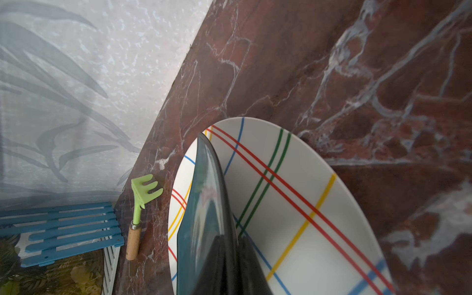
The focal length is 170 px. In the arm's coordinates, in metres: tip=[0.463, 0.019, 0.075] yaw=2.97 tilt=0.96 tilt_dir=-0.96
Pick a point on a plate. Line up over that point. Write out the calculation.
Plate: at (297, 212)
Where the gripper would land: (286, 222)
Offset right in the image ≈ 0.014 m
Offset up in the image ≈ 0.011 m
Image right, in the arm's axes = (cos(yaw), sin(yaw)) = (cos(2.97), sin(2.97)) = (-0.985, 0.171)
Image up, in the arm's axes = (-sin(yaw), cos(yaw)) = (-0.171, -0.985)
Move = offset right × image right + offset up × image up = 0.014 × (-0.985, 0.171) + 0.011 × (-0.171, -0.985) = (-0.016, -0.008) m
Goal = tip + move = (0.463, 0.019) + (-0.016, -0.008) = (0.447, 0.011) m
Distance to move = √((-0.016)² + (-0.008)²) = 0.018 m
Already lined up (within 0.02 m)? 0.018 < 0.02, so yes
